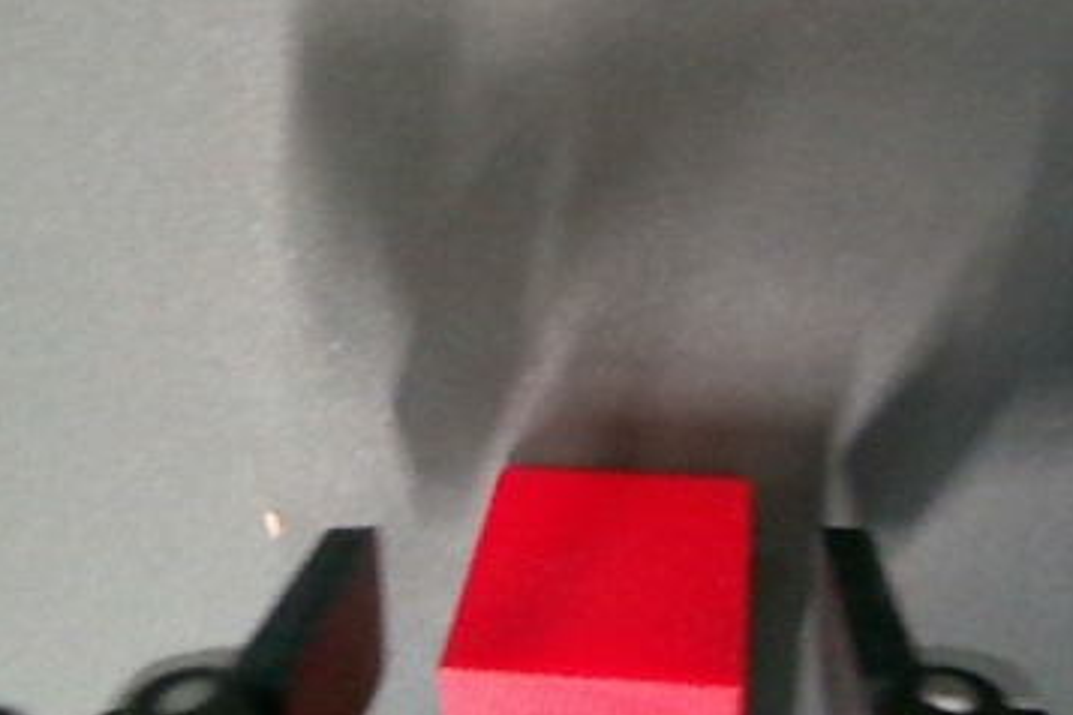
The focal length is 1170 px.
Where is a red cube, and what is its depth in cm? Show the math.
Location: (596, 650)
Opposite edges: (443, 662), (743, 679)
Size in the image = √((743 − 443)² + (679 − 662)²) = 300 px
Actual size ≈ 3.3 cm
Distance = focal length × actual size / size in the image = 1170 × 3.3 / 300 = 12.9 cm
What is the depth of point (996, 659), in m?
0.152
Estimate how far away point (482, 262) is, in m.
0.144
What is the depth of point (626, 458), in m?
0.155
